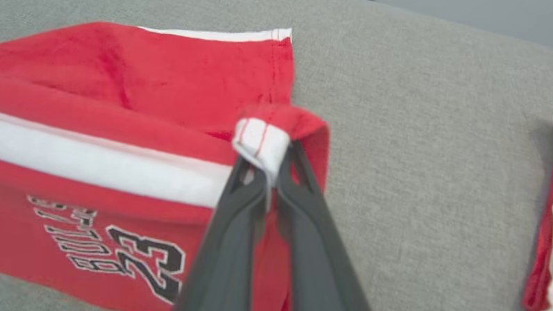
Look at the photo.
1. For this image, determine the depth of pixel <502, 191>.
234 mm.
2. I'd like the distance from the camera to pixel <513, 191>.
234 mm.
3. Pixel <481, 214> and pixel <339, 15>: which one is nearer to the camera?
Pixel <481, 214>.
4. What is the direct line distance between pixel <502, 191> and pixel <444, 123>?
62 mm.
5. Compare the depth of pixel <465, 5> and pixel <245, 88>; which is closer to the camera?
Pixel <245, 88>.
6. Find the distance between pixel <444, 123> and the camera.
258 mm.
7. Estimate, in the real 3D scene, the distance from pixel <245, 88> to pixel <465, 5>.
493 mm.
